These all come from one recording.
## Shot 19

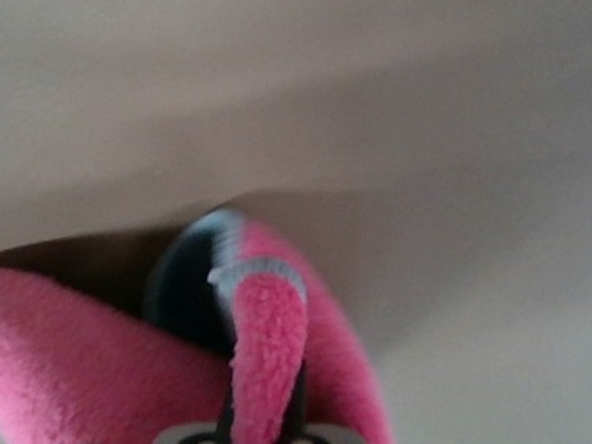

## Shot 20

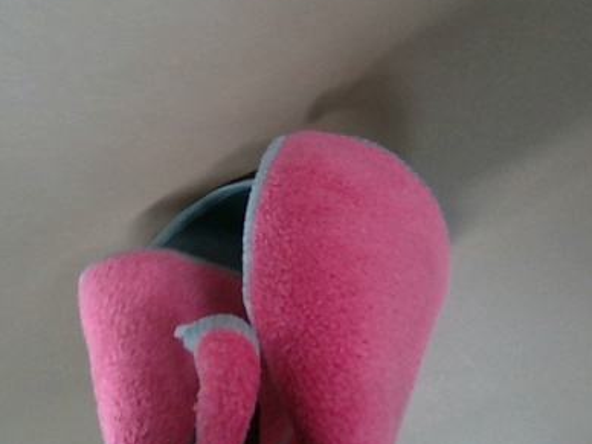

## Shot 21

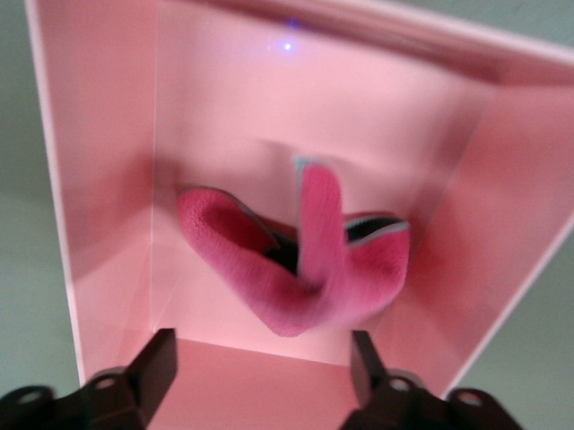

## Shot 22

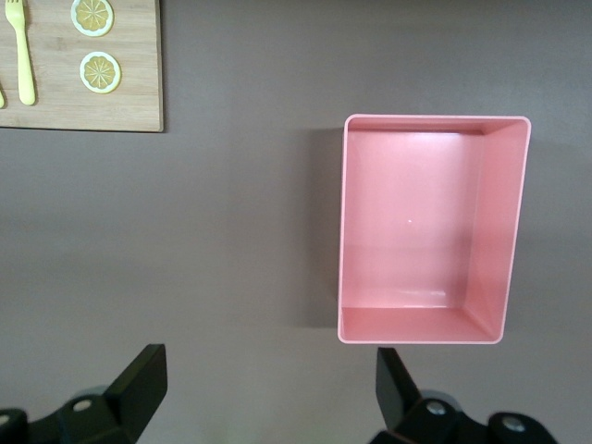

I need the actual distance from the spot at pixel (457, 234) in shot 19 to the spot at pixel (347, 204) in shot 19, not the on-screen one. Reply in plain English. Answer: approx 1.7 inches
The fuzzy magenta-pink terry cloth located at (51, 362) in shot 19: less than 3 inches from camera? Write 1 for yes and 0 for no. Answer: 0
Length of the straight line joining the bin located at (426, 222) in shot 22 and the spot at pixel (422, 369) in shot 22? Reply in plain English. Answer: About 10.5 inches.
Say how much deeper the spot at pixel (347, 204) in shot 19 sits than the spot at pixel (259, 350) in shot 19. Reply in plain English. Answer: The spot at pixel (347, 204) in shot 19 is 3.3 inches farther back.
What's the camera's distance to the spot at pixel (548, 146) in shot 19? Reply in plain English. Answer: Around 8.5 inches.
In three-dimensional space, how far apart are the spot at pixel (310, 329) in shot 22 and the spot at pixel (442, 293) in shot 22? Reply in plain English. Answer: I get 9.2 inches.
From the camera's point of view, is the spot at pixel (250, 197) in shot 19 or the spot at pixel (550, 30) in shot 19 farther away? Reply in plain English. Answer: That's the spot at pixel (250, 197) in shot 19.
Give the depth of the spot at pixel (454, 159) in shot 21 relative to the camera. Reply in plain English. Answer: That's 10.0 inches.
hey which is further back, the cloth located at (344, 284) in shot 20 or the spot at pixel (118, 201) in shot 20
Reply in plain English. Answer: Farther: the spot at pixel (118, 201) in shot 20
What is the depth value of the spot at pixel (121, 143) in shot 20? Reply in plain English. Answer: Close to 10.0 inches.
